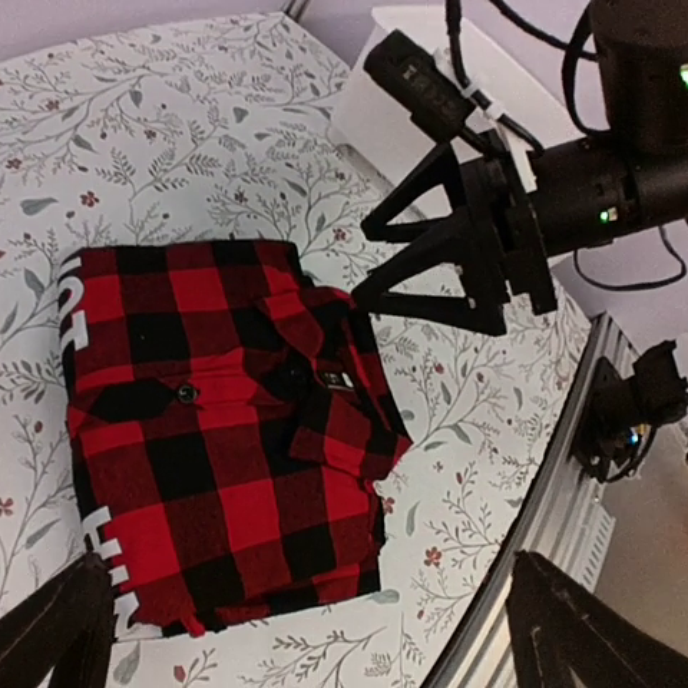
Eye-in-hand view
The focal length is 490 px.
Q1. Would moving the gripper 0.4 meters in its pointing direction leave it still before the flannel? Return a boolean.
A1. false

Q2. Sideways, where's the flannel compared to the fingertips?
A2. 0.046 meters left

